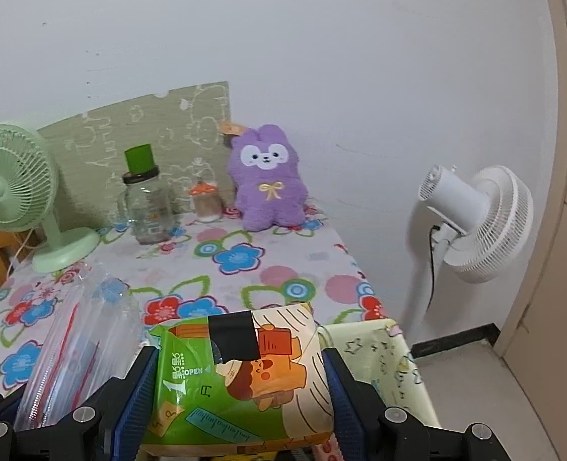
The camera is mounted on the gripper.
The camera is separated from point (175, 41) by 528 mm.
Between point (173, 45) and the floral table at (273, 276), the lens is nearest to the floral table at (273, 276).
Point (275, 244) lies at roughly 522 mm from the camera.
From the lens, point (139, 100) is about 565 mm away.
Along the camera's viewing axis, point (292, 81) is 608 mm out.
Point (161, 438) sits 81 mm from the camera.
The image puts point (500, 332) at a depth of 1066 mm.
